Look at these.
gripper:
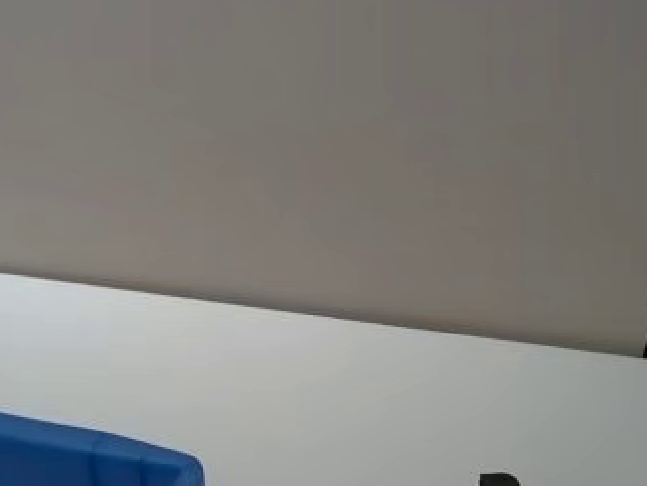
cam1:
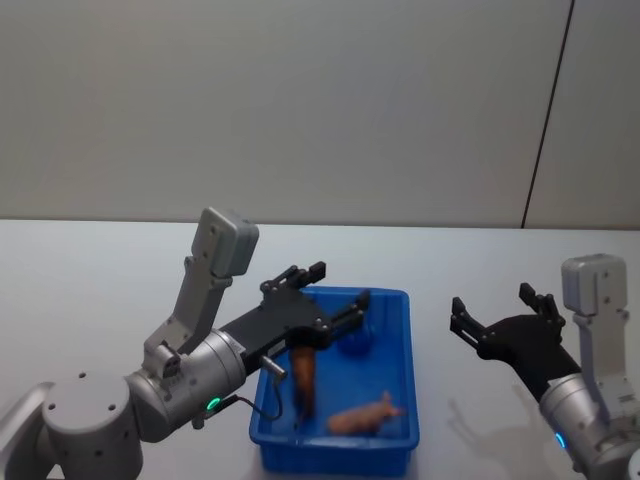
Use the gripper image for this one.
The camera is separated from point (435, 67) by 48.4 cm.
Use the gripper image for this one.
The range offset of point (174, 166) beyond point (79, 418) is 9.1 cm.
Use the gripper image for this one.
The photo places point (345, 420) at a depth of 45.9 cm.
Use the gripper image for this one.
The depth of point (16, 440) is 33.2 cm.
